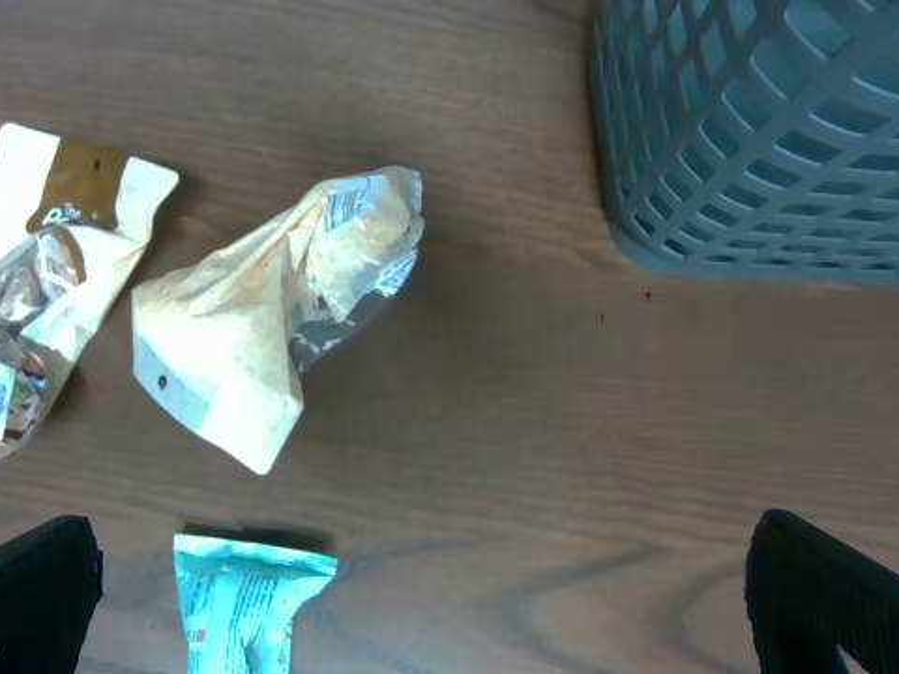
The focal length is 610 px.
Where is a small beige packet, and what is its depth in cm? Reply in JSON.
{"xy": [242, 315], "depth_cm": 31.6}
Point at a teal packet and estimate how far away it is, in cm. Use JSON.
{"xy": [246, 581], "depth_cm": 29.2}
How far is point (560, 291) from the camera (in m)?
0.404
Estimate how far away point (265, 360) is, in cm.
31.0
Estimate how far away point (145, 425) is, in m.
0.352
